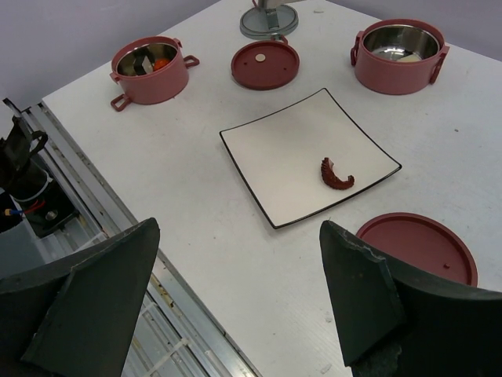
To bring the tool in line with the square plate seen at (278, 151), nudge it right.
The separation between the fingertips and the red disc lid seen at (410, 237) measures 343 mm.
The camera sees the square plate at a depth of 513 mm.
